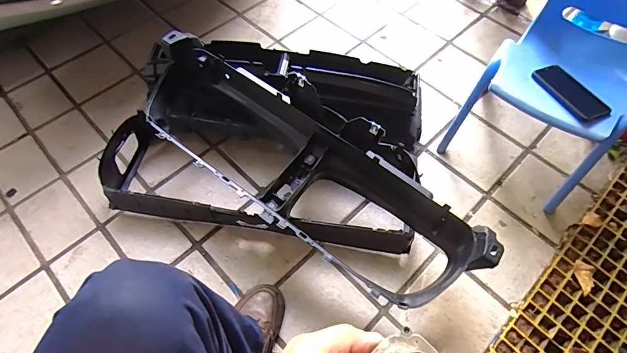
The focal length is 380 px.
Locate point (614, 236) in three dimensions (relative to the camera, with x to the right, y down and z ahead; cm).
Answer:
(76.7, 15.4, 96.2)

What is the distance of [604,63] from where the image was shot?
0.89m

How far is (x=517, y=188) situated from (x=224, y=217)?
2.564 feet

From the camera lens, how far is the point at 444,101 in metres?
1.20

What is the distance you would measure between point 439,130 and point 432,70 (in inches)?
9.25

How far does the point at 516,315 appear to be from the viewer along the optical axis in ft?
2.83

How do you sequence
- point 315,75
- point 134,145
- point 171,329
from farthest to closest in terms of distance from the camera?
point 134,145 > point 315,75 > point 171,329

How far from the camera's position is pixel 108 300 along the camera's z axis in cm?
32.6

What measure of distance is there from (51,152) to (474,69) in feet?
4.46

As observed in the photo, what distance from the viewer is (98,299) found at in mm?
327

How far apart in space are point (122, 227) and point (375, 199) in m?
0.67

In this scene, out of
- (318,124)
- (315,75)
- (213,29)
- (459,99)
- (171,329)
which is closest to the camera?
(171,329)

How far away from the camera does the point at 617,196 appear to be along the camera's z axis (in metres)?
1.02

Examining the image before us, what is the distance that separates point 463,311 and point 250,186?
60.4 centimetres

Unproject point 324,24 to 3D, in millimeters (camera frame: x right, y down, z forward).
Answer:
(41, -560, 1387)

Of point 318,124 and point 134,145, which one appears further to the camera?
point 134,145

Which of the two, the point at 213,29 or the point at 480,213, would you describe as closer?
the point at 480,213

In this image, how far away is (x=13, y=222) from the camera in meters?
1.01

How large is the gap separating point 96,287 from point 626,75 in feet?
3.68

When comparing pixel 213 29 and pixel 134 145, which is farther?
pixel 213 29

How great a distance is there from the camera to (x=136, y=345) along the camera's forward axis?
308 millimetres

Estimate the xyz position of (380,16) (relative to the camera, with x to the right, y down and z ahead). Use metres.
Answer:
(0.246, -0.592, 1.397)

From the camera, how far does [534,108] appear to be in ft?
2.71
